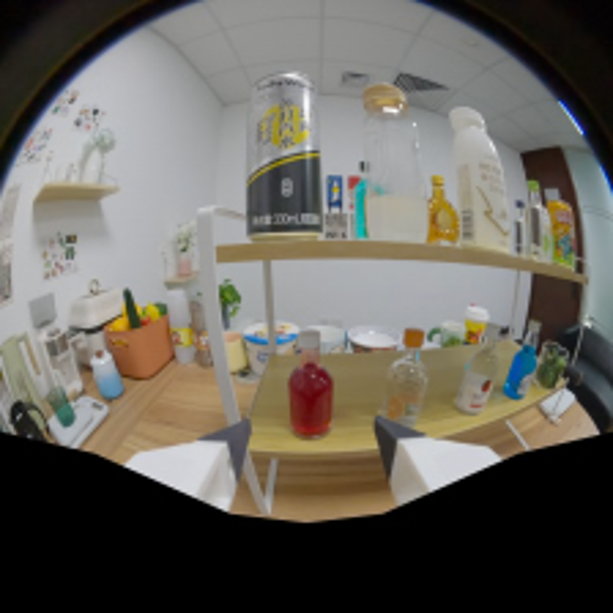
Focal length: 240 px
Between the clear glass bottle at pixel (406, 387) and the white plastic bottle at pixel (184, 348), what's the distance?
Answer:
Around 62.3 centimeters.
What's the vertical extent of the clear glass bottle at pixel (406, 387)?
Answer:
I'd say 9.4 centimeters.
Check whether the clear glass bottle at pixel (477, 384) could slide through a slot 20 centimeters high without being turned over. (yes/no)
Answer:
Yes.
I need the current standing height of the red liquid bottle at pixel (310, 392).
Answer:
Its top is 9.4 centimeters up.
